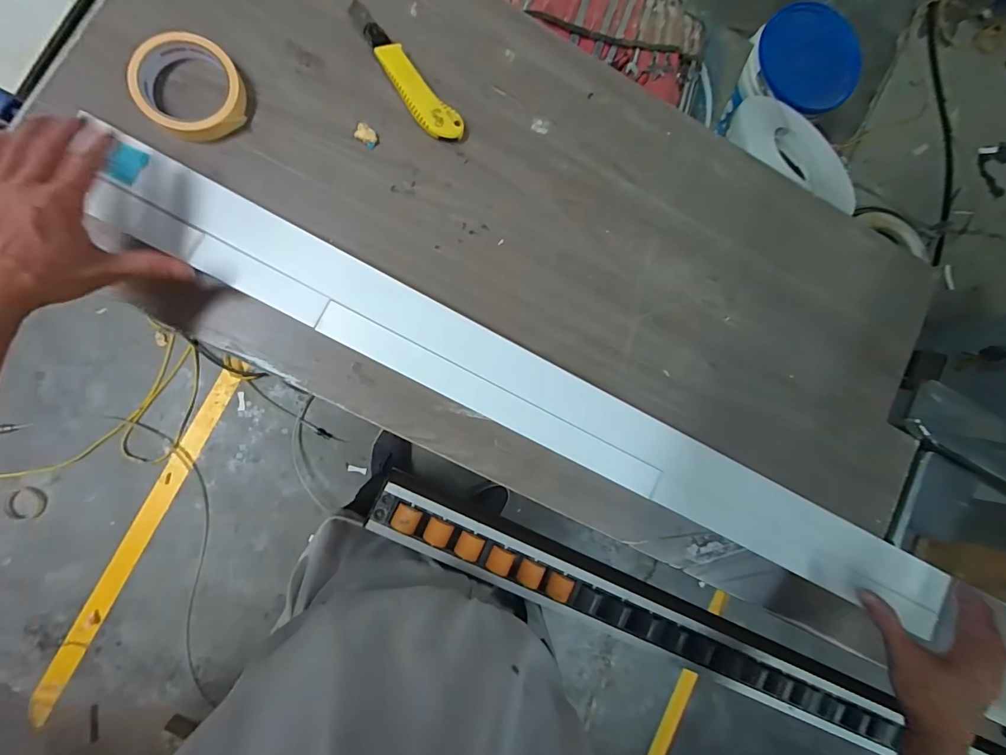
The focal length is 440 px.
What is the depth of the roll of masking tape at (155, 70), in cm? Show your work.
Endpoints: (127, 88), (246, 89)
Physical span ≈ 11.8 cm
Apparent span = √((246 - 127)² + (89 - 88)²) = 119 px
Depth = focal length · physical span / apparent span = 440 · 11.8 / 119 = 43.6 cm
